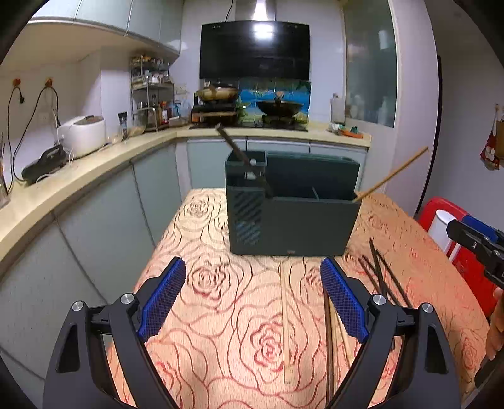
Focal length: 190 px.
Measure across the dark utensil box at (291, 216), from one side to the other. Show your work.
Real size ≈ 16.7 cm
Opposite edges: (291, 255), (293, 153)
Size in the image = √((293 - 291)² + (255 - 153)²) = 102 px
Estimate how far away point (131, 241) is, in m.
0.709
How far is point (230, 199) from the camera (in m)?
0.277
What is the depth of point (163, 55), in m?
1.045
